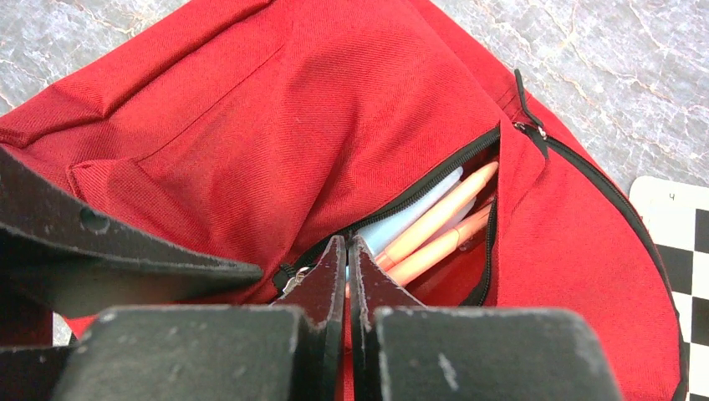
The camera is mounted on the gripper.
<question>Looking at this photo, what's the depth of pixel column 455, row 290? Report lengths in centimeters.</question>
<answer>22.5</answer>
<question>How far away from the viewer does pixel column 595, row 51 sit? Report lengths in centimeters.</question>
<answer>33.7</answer>
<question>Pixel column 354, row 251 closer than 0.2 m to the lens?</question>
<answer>yes</answer>
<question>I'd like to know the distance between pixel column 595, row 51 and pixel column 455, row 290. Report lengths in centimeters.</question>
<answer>28.0</answer>
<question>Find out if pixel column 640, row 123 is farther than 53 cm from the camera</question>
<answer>no</answer>
